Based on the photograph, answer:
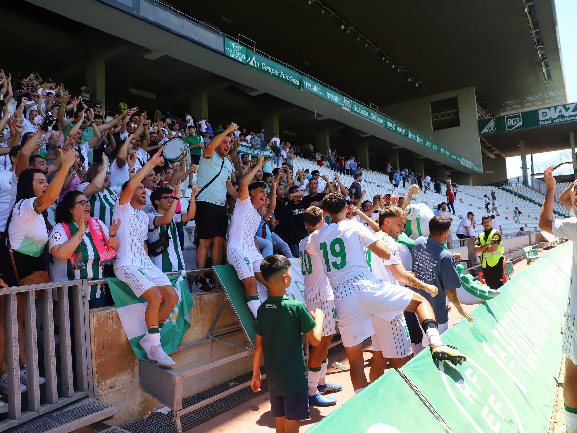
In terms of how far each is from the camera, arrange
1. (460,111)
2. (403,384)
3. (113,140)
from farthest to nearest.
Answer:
(460,111)
(113,140)
(403,384)

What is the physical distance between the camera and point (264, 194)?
16.9ft

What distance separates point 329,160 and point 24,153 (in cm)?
1825

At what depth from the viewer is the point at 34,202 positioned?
10.7ft

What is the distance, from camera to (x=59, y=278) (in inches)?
142

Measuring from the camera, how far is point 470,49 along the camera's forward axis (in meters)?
26.0

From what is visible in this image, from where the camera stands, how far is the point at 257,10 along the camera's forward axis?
19.5 m

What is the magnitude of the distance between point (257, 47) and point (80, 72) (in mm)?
10157

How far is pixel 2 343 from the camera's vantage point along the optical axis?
304 centimetres

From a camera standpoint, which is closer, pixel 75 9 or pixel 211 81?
pixel 75 9

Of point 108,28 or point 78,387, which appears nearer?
point 78,387

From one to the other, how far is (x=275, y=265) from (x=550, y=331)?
4.07 m

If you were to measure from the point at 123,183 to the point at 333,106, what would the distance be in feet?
59.1

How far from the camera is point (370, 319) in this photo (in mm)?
3478

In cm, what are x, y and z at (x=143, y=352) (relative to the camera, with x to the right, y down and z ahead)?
(-136, 127, 380)

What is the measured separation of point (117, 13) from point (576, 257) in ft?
43.5

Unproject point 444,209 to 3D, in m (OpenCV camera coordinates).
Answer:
(5.24, -0.23, 13.67)

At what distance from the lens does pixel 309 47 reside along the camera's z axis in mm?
23597

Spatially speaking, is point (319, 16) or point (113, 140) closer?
point (113, 140)

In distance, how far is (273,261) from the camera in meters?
2.84

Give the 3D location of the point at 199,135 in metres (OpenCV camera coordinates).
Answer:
(-2.88, -2.63, 13.19)

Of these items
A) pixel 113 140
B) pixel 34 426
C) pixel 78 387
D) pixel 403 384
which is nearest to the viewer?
pixel 403 384

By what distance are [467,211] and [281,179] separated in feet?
73.0
